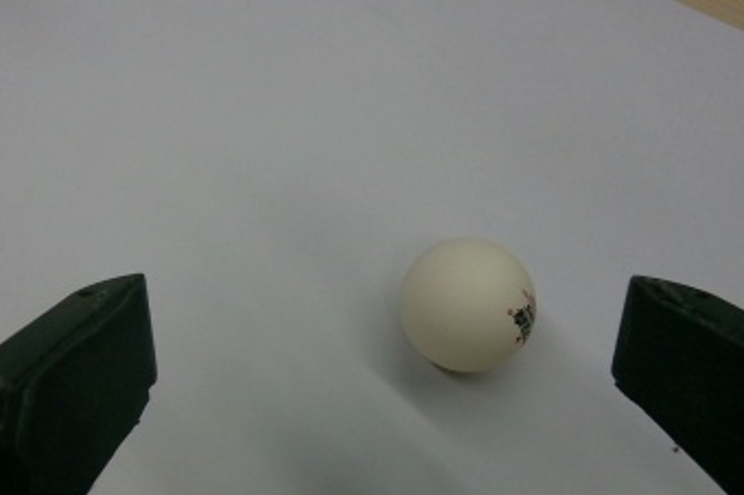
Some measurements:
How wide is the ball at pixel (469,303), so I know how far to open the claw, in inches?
approx. 1.5 inches
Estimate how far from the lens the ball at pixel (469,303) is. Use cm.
approx. 12.6 centimeters
